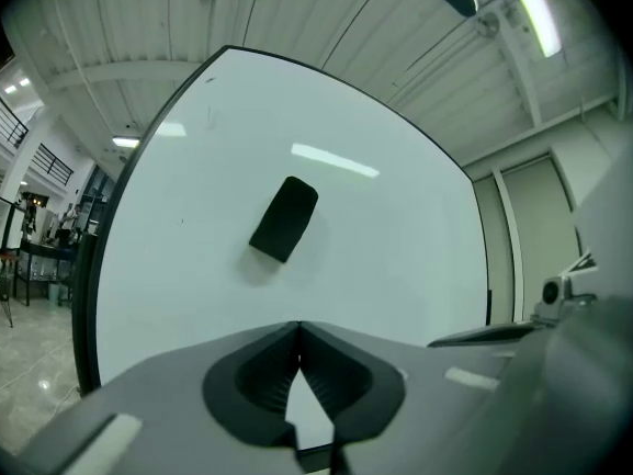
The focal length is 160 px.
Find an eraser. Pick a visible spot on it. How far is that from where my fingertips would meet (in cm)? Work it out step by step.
Where the fingertips would meet: at (312, 319), depth ~ 11.0 cm
Eraser: at (285, 219), depth ~ 19.3 cm
Ahead = object depth - fingertip depth = 19.3 - 11.0 = 8.3 cm
Right of the fingertips ~ -2.6 cm
Down from the fingertips ~ -8.1 cm
Straight-line distance = sqrt(ahead**2 + right**2 + down**2) = sqrt(8.3**2 + (-2.6)**2 + (-8.1)**2) = 11.9 cm
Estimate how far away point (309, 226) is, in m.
0.21
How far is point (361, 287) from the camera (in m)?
0.23
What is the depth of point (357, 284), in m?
0.23
